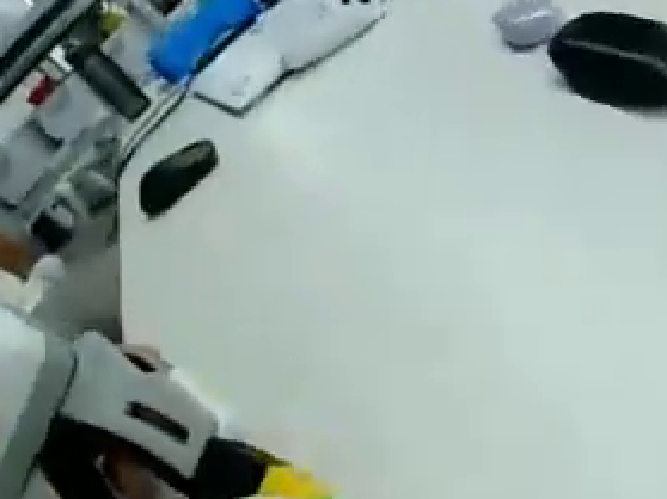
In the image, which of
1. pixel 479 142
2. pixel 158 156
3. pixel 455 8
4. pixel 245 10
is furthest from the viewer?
pixel 245 10

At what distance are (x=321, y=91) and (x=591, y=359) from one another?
36.5cm

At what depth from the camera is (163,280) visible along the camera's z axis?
1.265 feet

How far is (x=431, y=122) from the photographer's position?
0.32 metres

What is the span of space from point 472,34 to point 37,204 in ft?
6.65

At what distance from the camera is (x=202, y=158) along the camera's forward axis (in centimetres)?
48.0

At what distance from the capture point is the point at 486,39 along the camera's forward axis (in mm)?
352

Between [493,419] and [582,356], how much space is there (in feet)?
0.13

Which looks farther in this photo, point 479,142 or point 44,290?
point 44,290

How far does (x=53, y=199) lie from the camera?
1908 mm

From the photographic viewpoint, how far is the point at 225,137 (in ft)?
1.76

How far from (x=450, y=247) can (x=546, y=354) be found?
78mm

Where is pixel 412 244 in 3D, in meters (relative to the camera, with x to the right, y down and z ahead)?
(0.040, -0.003, 0.251)

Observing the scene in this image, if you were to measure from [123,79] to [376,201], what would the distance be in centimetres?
93.8

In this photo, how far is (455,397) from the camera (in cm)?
18.0

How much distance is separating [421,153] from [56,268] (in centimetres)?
102.1

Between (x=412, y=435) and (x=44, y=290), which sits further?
(x=44, y=290)

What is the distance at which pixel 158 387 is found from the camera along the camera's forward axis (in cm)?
15.6

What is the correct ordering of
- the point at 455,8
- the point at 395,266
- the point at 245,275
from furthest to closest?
the point at 455,8
the point at 245,275
the point at 395,266

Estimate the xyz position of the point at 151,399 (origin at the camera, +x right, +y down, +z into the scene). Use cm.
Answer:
(-6.0, 5.0, 15.4)

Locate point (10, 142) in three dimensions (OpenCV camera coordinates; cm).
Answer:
(-131.5, -50.1, 177.9)

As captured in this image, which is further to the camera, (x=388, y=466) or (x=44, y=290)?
(x=44, y=290)

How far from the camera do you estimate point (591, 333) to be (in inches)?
6.51
